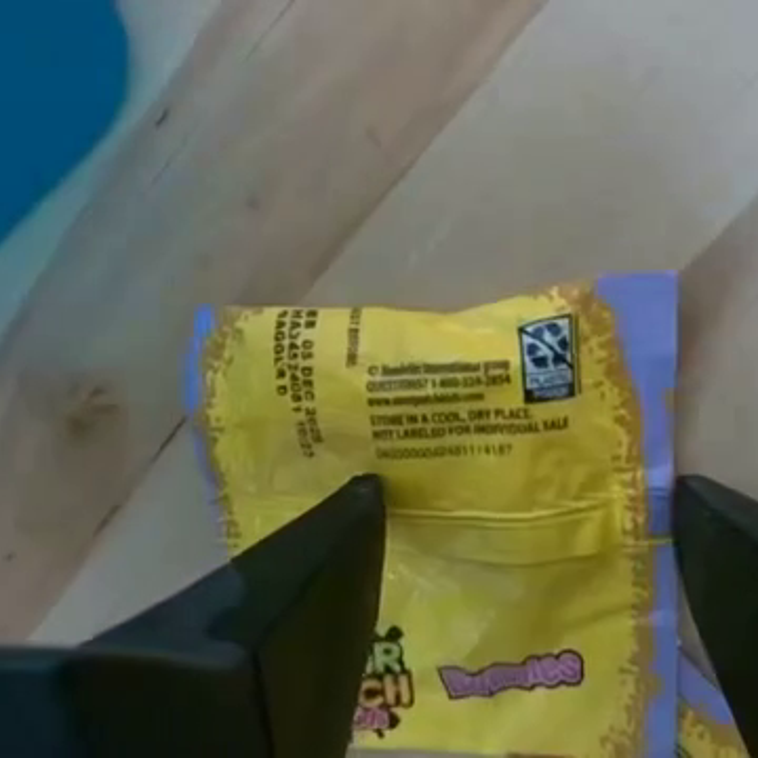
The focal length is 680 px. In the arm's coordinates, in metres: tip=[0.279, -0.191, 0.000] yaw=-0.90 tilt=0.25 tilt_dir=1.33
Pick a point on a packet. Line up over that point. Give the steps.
Packet: at (445, 525)
Spot straight below the gripper: (533, 499)
Gap right in the picture ≈ -0.014 m
Gap up in the picture ≈ -0.005 m
Picture right, in the arm's axes = (cos(yaw), sin(yaw)) = (cos(-0.90), sin(-0.90)) = (0.622, -0.783)
Picture up, in the arm's axes = (-sin(yaw), cos(yaw)) = (0.783, 0.622)
Move = gap right * picture right + gap up * picture up = -0.014 * (0.622, -0.783) + (-0.005) * (0.783, 0.622) = (-0.013, 0.008) m
Target = tip + move = (0.279, -0.191) + (-0.013, 0.008) = (0.266, -0.183) m
Length of the move = sqrt((-0.013)^2 + 0.008^2) = 0.015 m
Lined up before the move (within 0.02 m)? 0.015 < 0.02, so yes
